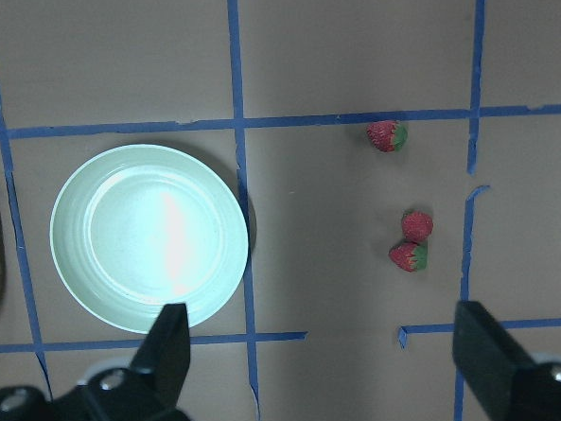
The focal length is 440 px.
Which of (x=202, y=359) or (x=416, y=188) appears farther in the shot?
(x=202, y=359)

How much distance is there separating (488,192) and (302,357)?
0.892 ft

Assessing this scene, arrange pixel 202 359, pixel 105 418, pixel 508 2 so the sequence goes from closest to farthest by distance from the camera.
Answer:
pixel 105 418
pixel 508 2
pixel 202 359

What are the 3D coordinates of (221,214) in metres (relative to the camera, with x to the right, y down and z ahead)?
(-0.060, 0.004, 0.455)

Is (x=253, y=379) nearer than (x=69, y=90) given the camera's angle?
No

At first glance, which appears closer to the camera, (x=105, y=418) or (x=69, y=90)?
(x=105, y=418)

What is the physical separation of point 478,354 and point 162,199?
0.379 m

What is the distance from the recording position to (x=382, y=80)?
435 millimetres

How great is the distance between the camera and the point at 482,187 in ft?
1.509

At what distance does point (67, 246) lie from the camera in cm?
45.8

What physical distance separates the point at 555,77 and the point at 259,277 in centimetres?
36.5

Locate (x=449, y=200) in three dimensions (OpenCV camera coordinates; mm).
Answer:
(178, -11, 463)

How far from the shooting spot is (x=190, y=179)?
17.57 inches

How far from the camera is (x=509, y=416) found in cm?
8.6

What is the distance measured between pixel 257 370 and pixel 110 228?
22.7cm

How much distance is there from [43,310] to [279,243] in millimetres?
271

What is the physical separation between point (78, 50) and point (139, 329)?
0.288 meters

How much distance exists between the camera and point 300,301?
1.604 ft

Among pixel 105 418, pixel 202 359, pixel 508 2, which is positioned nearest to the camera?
pixel 105 418

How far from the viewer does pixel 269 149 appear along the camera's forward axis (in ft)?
1.479

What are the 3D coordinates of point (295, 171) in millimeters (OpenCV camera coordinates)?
(16, -40, 456)

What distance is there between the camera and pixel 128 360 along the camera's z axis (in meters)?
0.504

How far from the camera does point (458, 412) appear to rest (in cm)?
52.2
